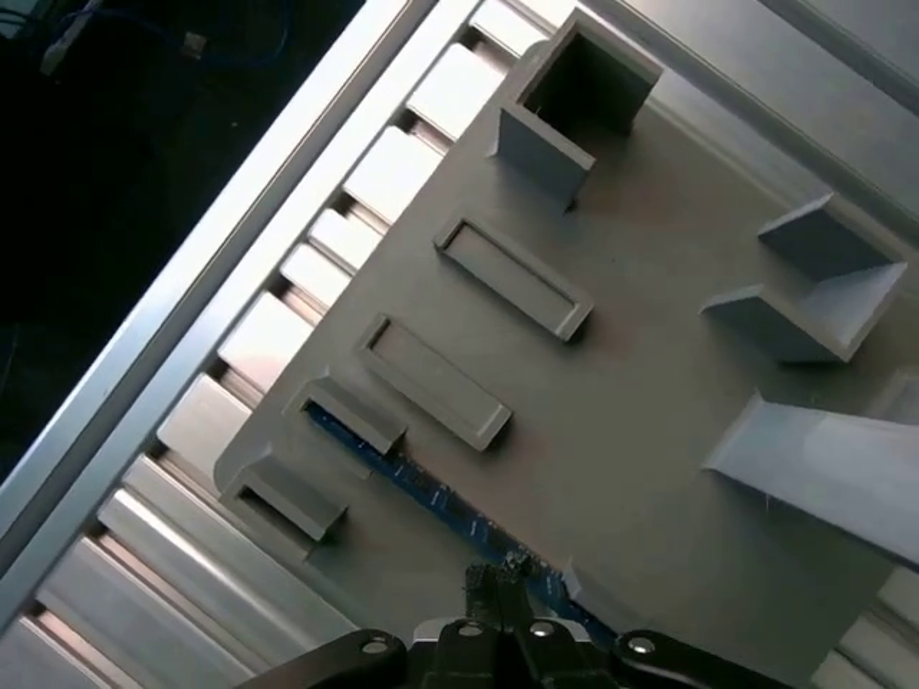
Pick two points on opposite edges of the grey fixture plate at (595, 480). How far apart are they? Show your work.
True size: about 21.7 cm
Edge pixels: (369, 259), (852, 620)
Apparent size = sqrt((852 - 369)^2 + (620 - 259)^2) = 603 px
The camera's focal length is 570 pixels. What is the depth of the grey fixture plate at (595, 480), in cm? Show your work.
Distance from the camera = focal length * true size / apparent size = 570 * 21.7 / 603 = 20.5 cm
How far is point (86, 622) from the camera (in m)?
0.218
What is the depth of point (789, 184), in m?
0.209
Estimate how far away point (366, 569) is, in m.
0.207
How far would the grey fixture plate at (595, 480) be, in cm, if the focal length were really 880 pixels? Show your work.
Distance from the camera = focal length * true size / apparent size = 880 * 21.7 / 603 = 31.7 cm
